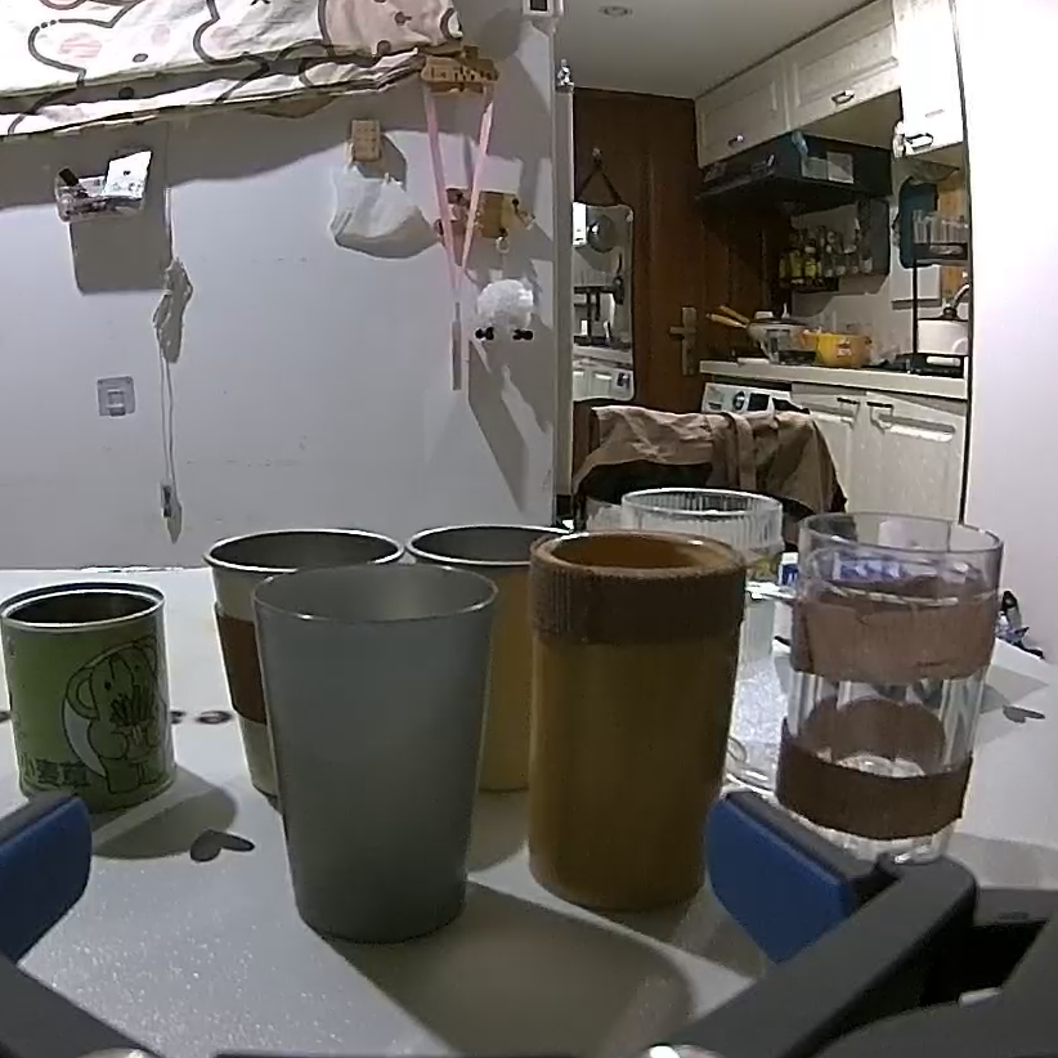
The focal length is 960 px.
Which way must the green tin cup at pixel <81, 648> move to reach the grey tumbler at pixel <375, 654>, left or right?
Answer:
right
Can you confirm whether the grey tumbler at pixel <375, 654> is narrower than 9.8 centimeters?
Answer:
Yep
